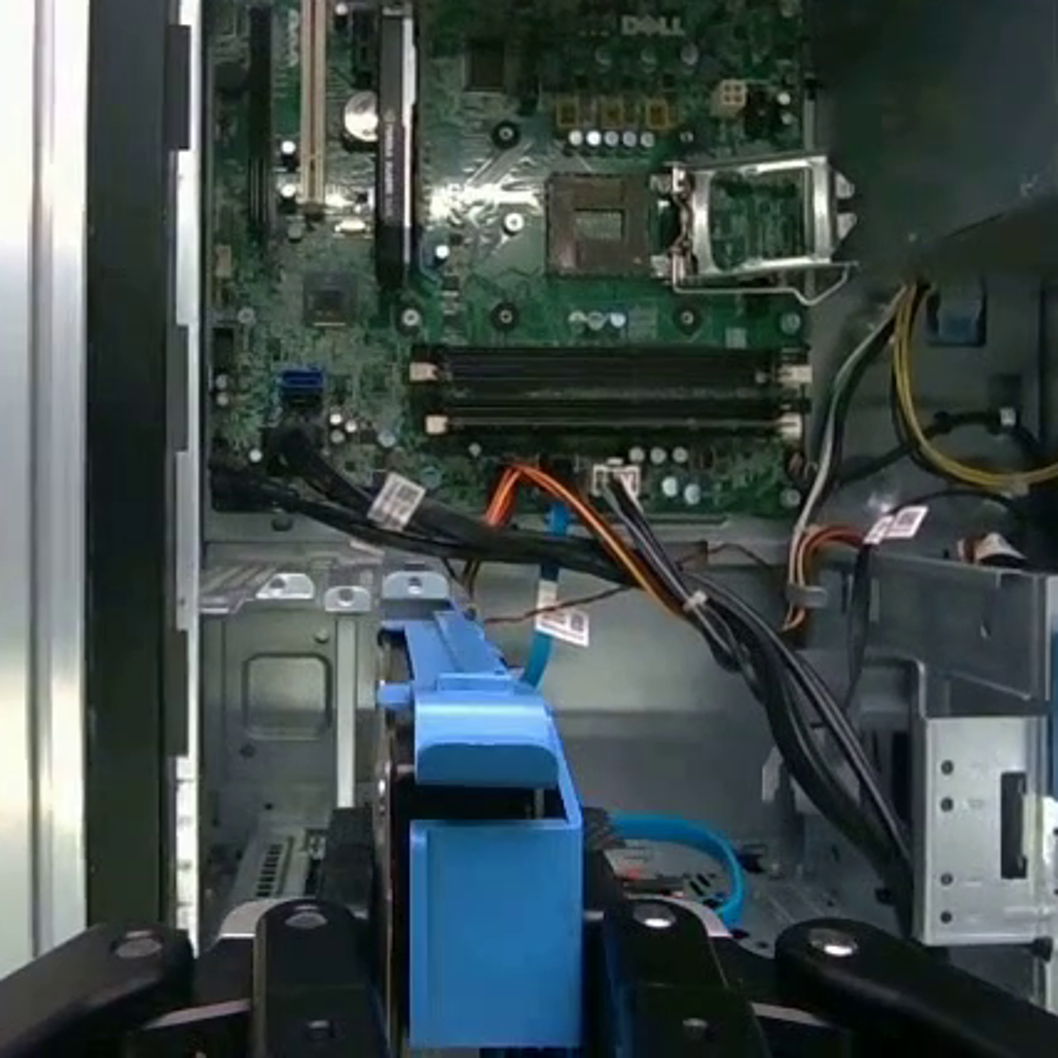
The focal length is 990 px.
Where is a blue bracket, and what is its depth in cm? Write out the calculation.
Position in the image: (495, 882)
Opposite edges: (410, 836), (578, 822)
Size in pixels = √((578 - 410)² + (836 - 822)²) = 169 px
True size ≈ 2.2 cm
Distance = focal length × true size / size in pixels = 990 × 2.2 / 169 = 12.9 cm
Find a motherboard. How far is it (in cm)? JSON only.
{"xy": [458, 113], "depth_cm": 40.4}
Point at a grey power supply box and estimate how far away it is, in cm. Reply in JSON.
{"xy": [1009, 26], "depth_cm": 28.8}
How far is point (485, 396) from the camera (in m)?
0.392
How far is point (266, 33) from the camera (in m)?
0.397
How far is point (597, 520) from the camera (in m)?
0.353
